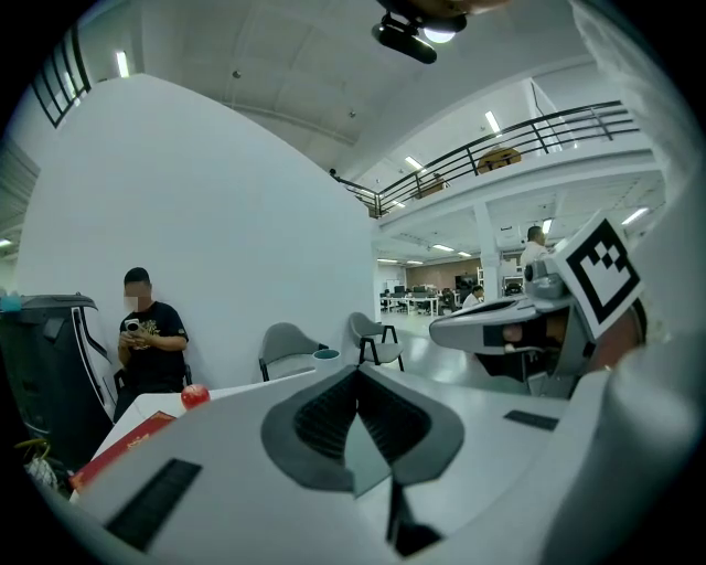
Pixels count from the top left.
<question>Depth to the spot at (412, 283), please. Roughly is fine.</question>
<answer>714 centimetres, roughly.</answer>
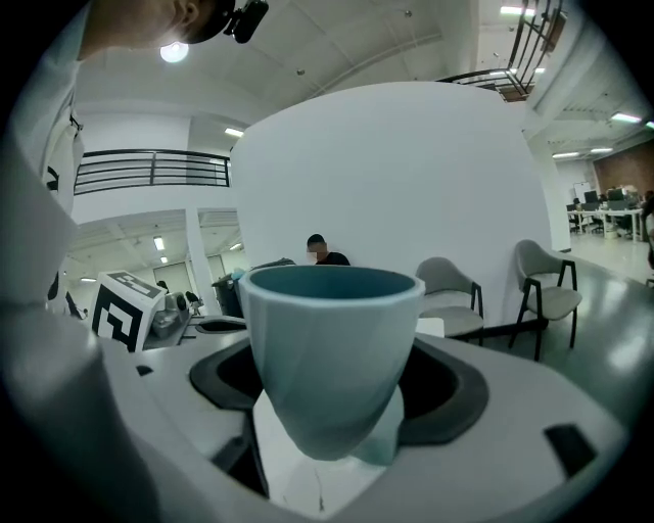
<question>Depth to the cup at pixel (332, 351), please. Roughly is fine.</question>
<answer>5 centimetres, roughly.</answer>
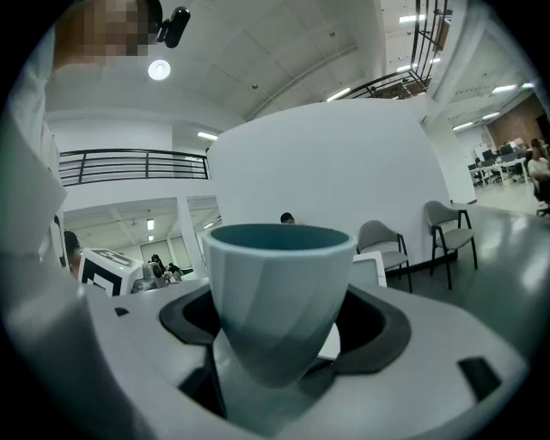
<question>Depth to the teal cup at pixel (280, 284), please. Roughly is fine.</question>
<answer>5 centimetres, roughly.</answer>
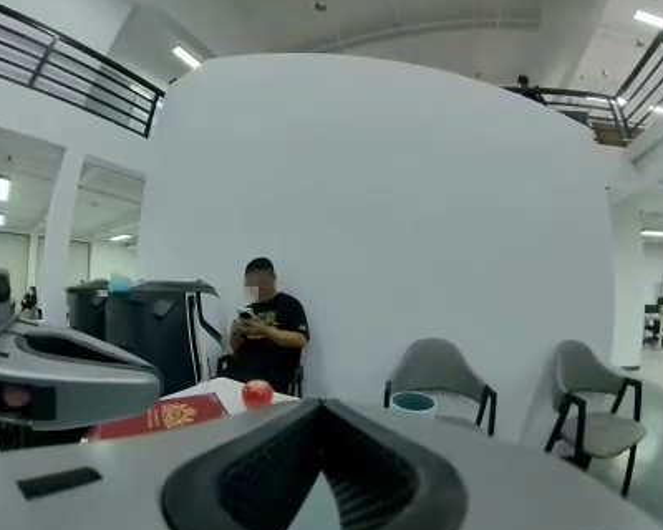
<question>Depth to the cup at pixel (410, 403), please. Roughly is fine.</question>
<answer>40 centimetres, roughly.</answer>
